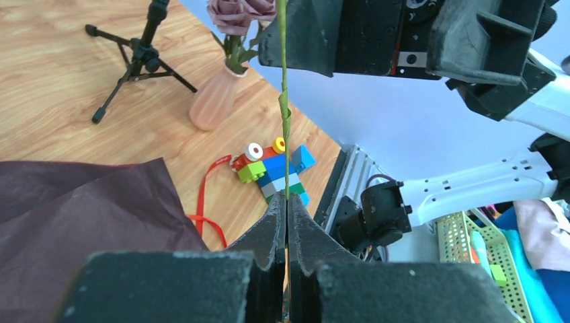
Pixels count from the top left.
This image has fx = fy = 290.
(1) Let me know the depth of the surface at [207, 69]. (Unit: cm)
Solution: Roughly 59.5 centimetres from the viewpoint.
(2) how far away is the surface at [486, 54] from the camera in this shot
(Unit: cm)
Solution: 13.4 centimetres from the camera.
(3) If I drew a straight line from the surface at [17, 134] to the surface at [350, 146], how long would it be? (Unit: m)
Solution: Somewhere around 0.667 metres.
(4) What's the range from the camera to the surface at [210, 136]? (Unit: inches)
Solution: Its depth is about 19.7 inches.
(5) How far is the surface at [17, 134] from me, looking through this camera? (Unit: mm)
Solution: 328 millimetres.
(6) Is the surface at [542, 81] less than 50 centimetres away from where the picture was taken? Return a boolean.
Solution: True
